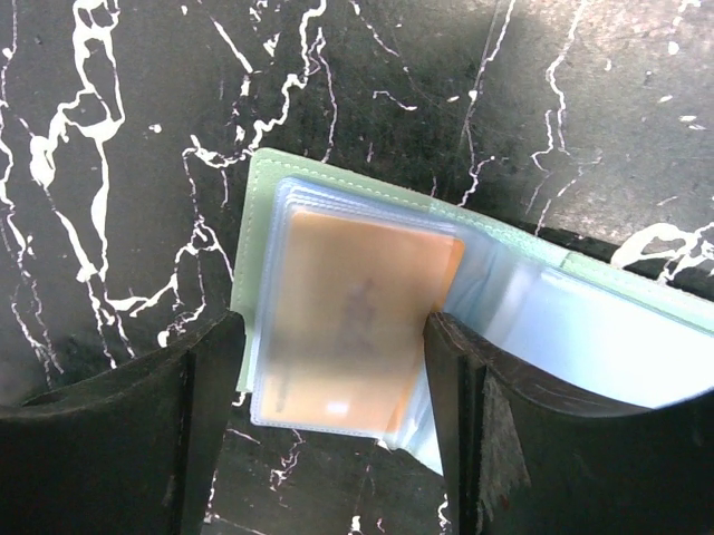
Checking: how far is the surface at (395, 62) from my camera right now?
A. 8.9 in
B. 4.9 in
B.
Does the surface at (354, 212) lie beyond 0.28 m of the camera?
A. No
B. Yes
A.
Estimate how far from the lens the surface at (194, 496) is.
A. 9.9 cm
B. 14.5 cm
A.
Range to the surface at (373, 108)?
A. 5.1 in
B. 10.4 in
A.
